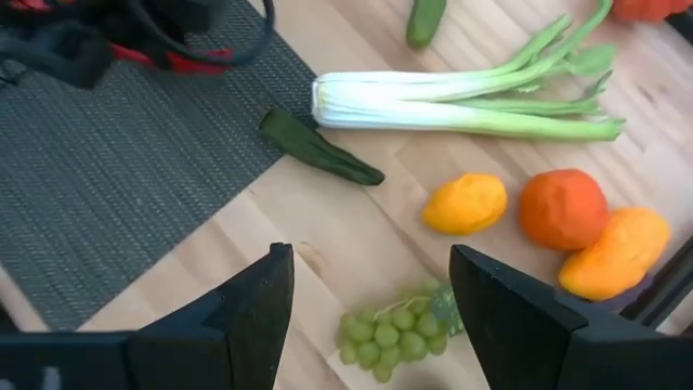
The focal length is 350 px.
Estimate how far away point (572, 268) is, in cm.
31.9
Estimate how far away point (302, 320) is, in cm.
33.8
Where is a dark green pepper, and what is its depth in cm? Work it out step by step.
Location: (314, 146)
Edge pixels: (263, 118), (369, 185)
Apparent size = √((369 - 263)² + (185 - 118)²) = 125 px
True size ≈ 12.1 cm
Distance from the camera = focal length × true size / apparent size = 350 × 12.1 / 125 = 33.9 cm
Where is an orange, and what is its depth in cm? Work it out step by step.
Location: (563, 208)
Edge pixels: (563, 169), (563, 251)
Apparent size = 251 - 169 = 82 px
True size ≈ 7.5 cm
Distance from the camera = focal length × true size / apparent size = 350 × 7.5 / 82 = 32.0 cm
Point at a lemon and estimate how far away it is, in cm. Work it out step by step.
Location: (466, 204)
Edge pixels: (423, 223), (505, 188)
Apparent size = √((505 - 423)² + (223 - 188)²) = 89 px
True size ≈ 8.0 cm
Distance from the camera = focal length × true size / apparent size = 350 × 8.0 / 89 = 31.5 cm
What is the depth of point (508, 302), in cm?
7.6
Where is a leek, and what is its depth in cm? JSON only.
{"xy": [455, 103], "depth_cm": 35.5}
